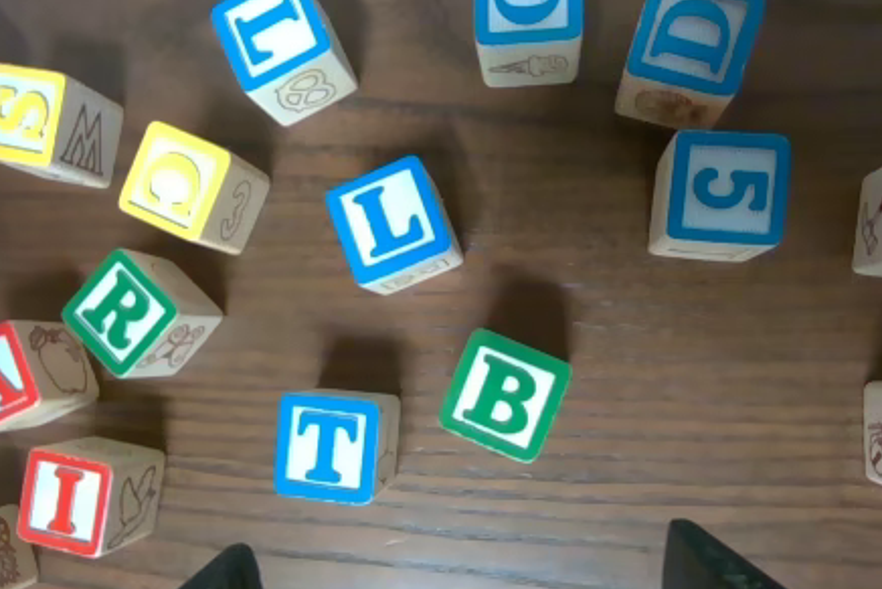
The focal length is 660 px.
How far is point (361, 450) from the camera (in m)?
0.189
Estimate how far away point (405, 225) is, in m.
0.188
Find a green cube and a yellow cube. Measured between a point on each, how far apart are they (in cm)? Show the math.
Green cube: pixel (512, 379), depth: about 18.3 cm
Yellow cube: pixel (197, 191), depth: about 19.8 cm
Offset across the image: about 10.9 cm
Depth offset = 19.8 - 18.3 = 1.5 cm
Distance = sqrt(offset across the image^2 + depth offset^2) = sqrt(10.9^2 + 1.5^2) = 11.0 cm
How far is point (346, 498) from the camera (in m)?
0.190
